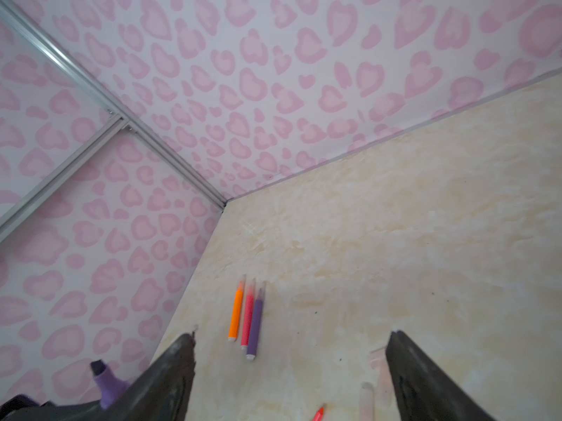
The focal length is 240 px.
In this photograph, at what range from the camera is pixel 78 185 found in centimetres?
63.2

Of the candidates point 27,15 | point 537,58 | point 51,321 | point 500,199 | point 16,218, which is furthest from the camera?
point 27,15

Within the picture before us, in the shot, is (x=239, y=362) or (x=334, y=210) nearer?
(x=239, y=362)

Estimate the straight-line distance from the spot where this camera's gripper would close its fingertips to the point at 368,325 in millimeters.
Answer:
275

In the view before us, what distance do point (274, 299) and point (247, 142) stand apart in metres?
0.430

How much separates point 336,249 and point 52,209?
2.208 feet

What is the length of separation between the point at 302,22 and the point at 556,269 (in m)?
0.509

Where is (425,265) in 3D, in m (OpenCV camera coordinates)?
(0.201, 0.072, 0.319)

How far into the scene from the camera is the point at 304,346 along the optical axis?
0.364 m

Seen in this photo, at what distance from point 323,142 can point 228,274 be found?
405 millimetres

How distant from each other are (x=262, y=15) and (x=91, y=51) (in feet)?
1.561

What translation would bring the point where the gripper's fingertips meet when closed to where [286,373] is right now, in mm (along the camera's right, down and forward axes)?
(6, 182, 262)

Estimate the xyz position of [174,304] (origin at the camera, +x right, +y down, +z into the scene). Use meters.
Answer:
(-0.335, 0.277, 0.753)

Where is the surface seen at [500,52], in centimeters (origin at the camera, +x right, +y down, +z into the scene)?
(37.5, -25.4, 39.0)

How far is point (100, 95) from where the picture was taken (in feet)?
2.241

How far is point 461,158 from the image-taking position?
38.0 cm

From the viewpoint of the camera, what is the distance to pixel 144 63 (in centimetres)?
60.5

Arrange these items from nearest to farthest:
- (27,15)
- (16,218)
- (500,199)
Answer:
(500,199) < (16,218) < (27,15)

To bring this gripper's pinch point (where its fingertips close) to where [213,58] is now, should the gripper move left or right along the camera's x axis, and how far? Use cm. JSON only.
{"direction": "left", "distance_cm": 15.6}

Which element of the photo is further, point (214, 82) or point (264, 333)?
point (214, 82)

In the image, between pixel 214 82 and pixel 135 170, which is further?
pixel 135 170

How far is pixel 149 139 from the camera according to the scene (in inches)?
29.97

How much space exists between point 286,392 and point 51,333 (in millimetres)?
564

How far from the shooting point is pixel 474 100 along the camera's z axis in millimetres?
446

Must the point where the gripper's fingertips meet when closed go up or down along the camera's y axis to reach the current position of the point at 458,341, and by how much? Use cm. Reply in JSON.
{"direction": "down", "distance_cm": 8.5}

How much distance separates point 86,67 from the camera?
66.1 cm

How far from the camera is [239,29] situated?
0.487m
